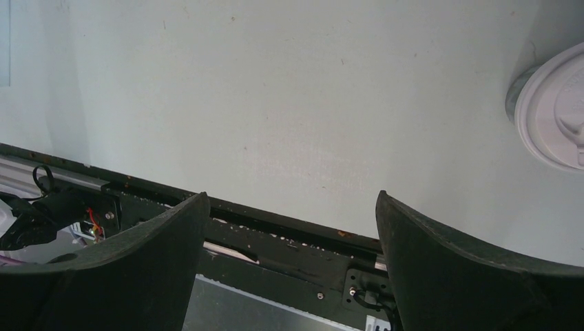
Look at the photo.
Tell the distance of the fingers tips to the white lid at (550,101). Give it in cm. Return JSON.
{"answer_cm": 18.7}
